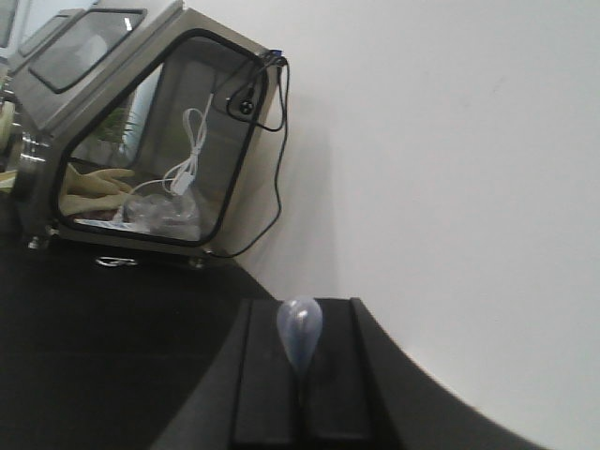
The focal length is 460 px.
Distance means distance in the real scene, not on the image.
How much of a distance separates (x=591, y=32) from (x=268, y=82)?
0.657 m

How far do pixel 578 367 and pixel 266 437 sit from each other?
0.701 metres

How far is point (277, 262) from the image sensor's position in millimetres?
1186

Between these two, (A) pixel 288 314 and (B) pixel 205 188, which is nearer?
(A) pixel 288 314

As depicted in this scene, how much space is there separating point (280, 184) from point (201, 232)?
0.810ft

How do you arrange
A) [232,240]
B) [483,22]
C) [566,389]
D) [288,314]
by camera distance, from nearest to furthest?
[288,314] → [566,389] → [483,22] → [232,240]

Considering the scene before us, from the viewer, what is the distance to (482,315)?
0.752m

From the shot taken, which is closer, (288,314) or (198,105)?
(288,314)

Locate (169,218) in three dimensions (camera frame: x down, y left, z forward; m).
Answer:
(0.017, 0.328, 1.167)

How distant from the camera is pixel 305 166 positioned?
1.181 metres

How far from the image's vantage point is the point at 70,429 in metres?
0.539

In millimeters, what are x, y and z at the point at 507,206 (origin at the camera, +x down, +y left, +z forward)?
(-9, -336, 754)

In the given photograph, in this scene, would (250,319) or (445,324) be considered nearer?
(250,319)

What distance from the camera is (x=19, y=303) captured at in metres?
0.747

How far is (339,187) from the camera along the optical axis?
41.95 inches

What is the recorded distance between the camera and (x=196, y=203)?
114.3cm

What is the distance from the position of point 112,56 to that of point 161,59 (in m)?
0.095

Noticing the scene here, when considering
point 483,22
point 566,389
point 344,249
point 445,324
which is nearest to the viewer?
point 566,389

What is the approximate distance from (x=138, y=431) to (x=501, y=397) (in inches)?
20.41

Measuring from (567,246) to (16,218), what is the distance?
1099 millimetres

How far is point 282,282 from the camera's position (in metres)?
1.155

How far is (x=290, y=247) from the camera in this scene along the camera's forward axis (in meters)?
1.160

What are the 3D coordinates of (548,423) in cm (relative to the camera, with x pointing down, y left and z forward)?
(29.3, -34.5, 64.8)
